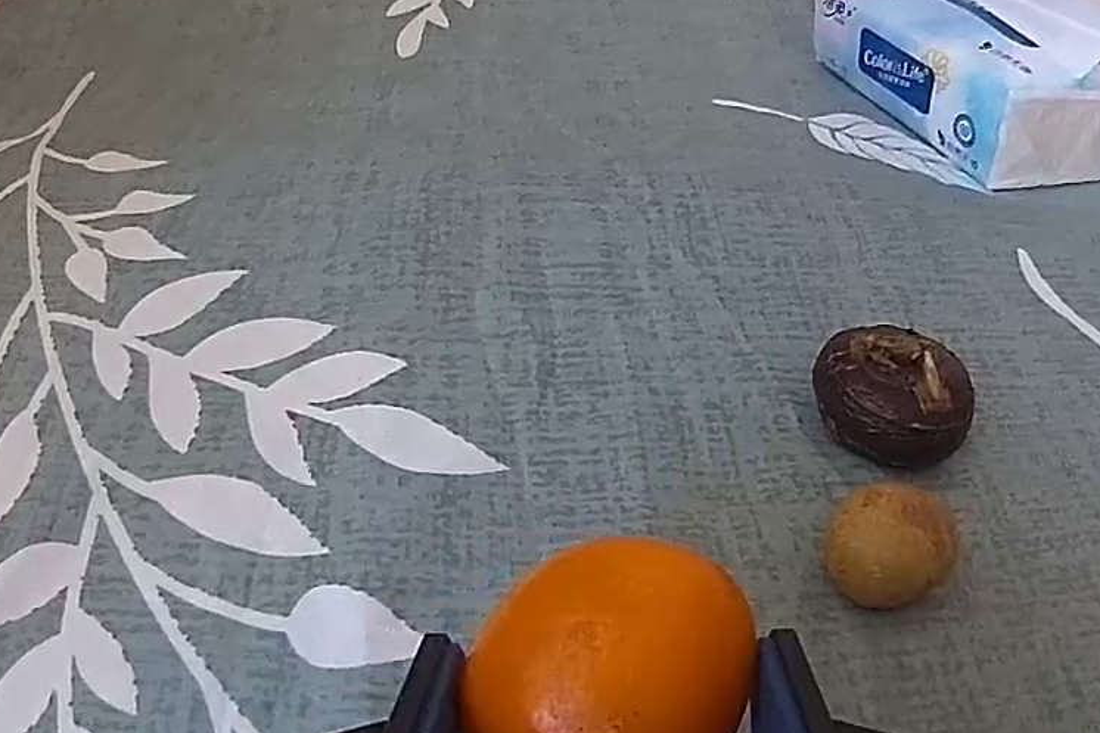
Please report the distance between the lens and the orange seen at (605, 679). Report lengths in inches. Maybe 4.2 inches.
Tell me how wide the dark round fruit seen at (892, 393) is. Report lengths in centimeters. Maybe 3.9 centimeters.
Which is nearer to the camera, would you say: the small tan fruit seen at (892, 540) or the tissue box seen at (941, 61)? The small tan fruit is closer.
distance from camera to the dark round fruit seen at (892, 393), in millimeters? Estimated at 201 millimeters.
